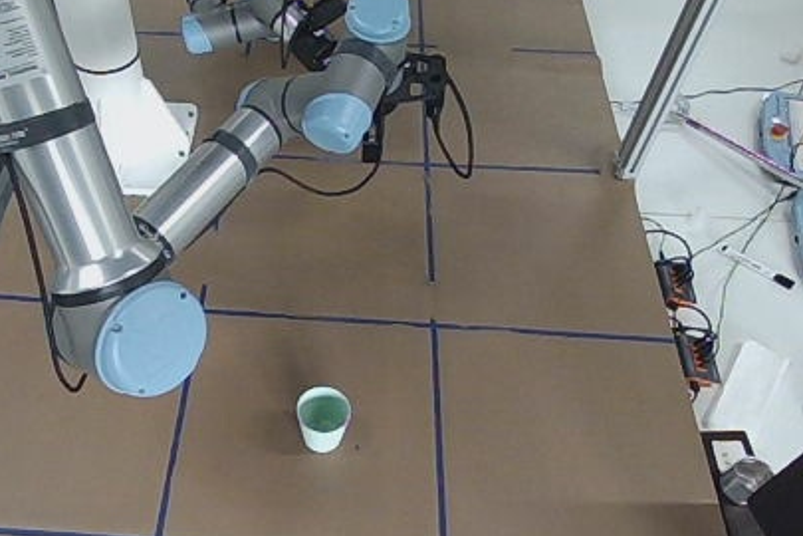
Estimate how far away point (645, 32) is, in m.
1.906
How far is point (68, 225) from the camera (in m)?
0.670
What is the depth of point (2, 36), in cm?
59.7
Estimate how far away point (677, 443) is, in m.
1.112
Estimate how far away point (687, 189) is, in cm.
157.2
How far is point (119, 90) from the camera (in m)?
1.307
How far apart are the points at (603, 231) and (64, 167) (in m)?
1.054
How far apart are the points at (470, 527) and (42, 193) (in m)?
0.722
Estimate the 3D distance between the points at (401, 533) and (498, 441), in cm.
21.5
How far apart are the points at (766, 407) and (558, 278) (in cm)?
41.2
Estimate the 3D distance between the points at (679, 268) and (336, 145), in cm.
82.8
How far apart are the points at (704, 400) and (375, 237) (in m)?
0.636
